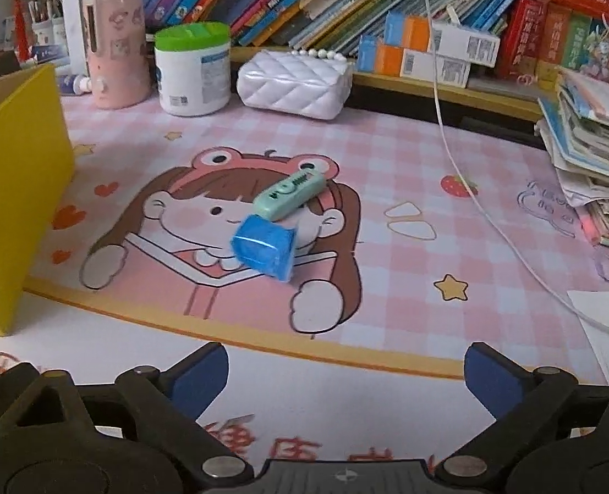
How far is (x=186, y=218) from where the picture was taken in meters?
0.320

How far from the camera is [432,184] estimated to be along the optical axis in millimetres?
372

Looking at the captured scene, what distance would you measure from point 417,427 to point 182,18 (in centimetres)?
61.9

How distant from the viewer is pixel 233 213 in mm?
327

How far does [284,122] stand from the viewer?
452mm

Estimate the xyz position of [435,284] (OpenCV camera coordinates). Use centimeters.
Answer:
(9.1, 2.6, 27.6)

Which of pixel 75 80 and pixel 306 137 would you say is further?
pixel 75 80

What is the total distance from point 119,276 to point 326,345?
153 millimetres

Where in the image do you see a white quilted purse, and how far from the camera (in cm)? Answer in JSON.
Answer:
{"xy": [295, 84], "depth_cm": 42.1}

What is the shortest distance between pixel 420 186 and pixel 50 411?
0.348 meters

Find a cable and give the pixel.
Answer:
(467, 186)

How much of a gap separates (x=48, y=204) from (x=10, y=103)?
102 mm

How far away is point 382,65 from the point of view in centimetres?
47.7

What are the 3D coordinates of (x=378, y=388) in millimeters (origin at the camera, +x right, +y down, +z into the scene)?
(40, 79, 217)

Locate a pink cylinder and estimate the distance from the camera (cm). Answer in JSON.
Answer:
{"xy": [116, 43], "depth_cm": 42.7}

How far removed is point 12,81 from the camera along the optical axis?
29.2cm

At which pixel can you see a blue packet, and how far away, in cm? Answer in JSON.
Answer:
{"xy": [264, 247], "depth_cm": 26.9}

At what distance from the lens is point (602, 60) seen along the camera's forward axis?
389 millimetres

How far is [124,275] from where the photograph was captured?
27.2 centimetres

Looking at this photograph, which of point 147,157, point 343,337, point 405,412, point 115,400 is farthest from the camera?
point 147,157
